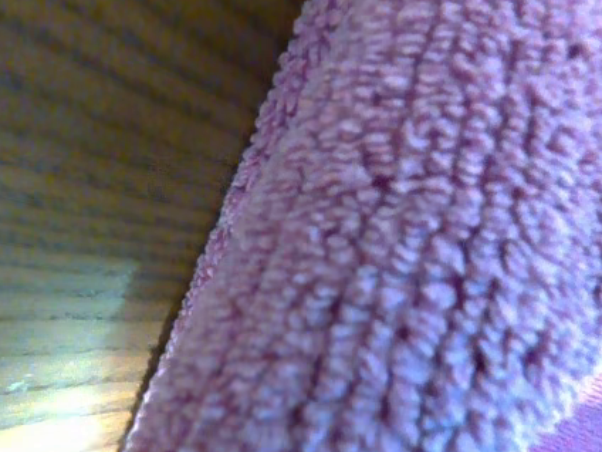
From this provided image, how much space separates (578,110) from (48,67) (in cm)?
5.8

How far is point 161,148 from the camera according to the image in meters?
0.07

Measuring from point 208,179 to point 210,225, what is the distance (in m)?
0.01

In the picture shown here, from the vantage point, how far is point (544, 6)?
51mm

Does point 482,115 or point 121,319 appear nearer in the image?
point 482,115

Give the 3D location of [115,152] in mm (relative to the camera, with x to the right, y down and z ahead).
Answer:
(-24, -10, 61)

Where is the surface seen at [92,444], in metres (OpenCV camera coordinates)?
(-0.047, 0.049, 0.104)

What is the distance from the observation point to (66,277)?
69 mm

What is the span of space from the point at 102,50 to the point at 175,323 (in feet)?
0.19

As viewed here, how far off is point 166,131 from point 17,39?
0.070 ft

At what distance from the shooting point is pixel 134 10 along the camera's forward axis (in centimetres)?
5.1

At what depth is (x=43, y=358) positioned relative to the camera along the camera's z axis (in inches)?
3.02

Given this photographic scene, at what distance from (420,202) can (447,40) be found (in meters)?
0.02

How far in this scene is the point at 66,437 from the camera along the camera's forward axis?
0.10 metres

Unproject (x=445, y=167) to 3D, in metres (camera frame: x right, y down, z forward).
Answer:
(0.016, -0.006, 0.050)

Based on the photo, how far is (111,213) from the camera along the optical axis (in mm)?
67

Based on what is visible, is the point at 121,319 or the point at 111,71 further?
the point at 121,319

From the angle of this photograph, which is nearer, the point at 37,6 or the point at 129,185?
the point at 37,6

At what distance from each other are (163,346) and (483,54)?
8.1 cm

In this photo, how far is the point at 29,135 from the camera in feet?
0.17

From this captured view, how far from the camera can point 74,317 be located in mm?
75
